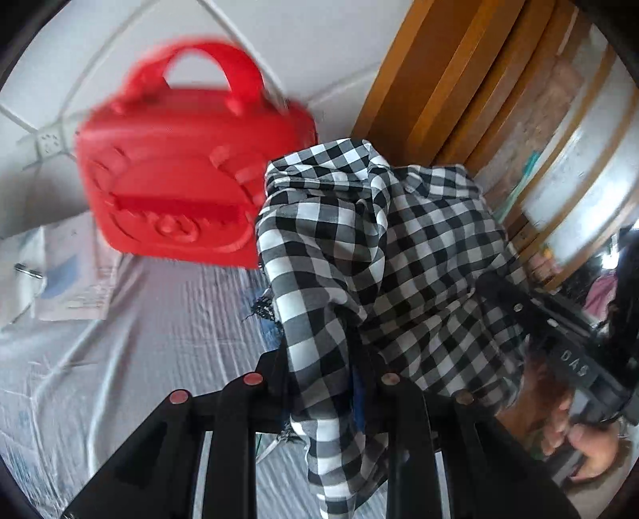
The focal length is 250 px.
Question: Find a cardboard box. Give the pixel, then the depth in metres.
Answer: I can't spot any cardboard box.

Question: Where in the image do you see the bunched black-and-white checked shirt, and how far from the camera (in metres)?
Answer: (383, 247), 0.125 m

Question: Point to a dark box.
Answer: I don't see the dark box anywhere in the frame.

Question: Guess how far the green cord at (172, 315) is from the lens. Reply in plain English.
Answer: I'd need a view that shows the green cord, and this one doesn't.

